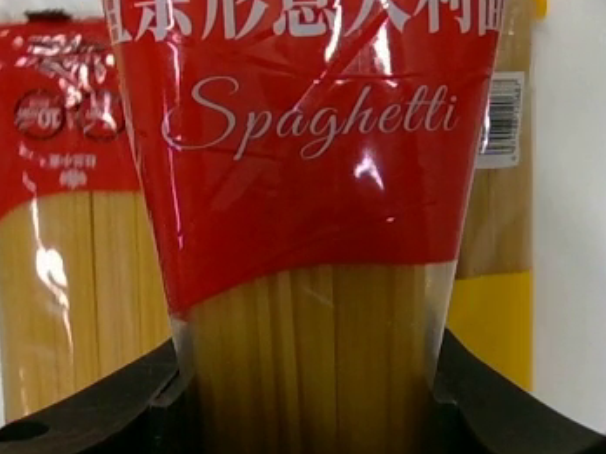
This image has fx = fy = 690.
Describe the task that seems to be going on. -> The gripper seems to be picking up or placing a pack of spaghetti among other packs.
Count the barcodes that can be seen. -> One barcode
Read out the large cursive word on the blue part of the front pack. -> That part of the pack is red, not blue, and the word on it is "Spaghetti".
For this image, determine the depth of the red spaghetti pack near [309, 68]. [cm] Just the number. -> 8.1
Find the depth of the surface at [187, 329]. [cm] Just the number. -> 9.4
